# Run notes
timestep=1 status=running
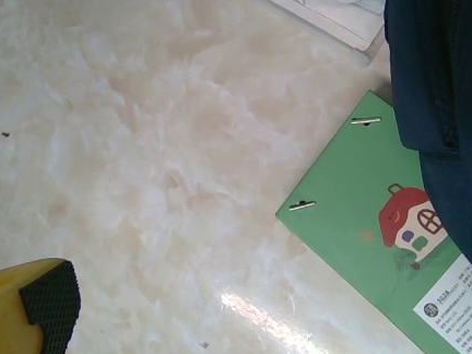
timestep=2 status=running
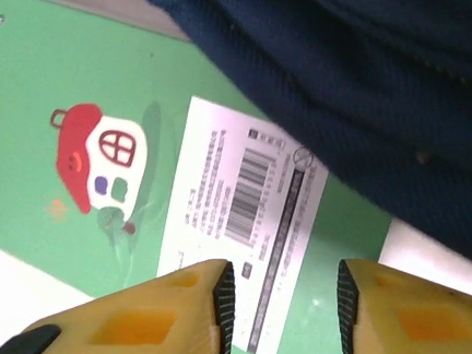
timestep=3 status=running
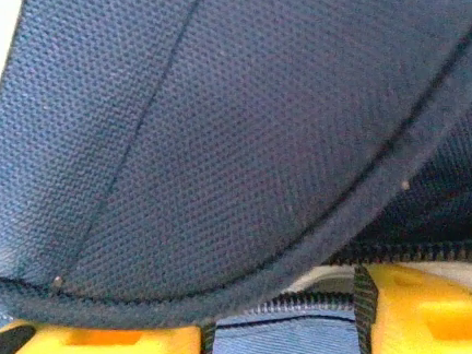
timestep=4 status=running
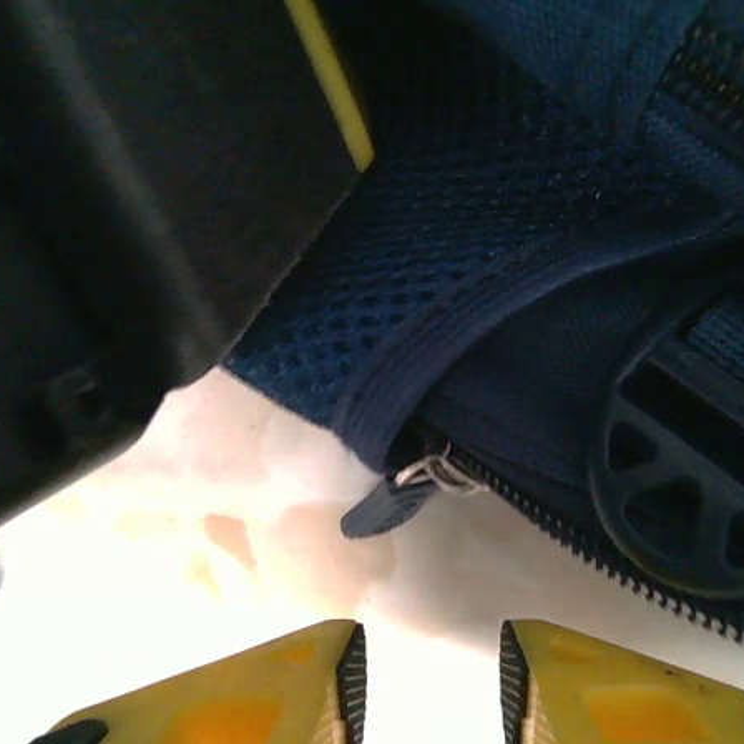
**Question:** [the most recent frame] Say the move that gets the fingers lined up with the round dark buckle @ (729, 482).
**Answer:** 0.032 m right, 0.034 m up

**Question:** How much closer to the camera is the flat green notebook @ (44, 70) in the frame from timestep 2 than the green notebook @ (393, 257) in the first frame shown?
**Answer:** 0.094 m

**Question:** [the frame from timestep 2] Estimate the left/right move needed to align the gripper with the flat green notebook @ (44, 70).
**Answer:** 0.074 m left

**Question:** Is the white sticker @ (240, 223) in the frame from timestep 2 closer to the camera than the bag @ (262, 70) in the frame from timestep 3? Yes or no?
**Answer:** no

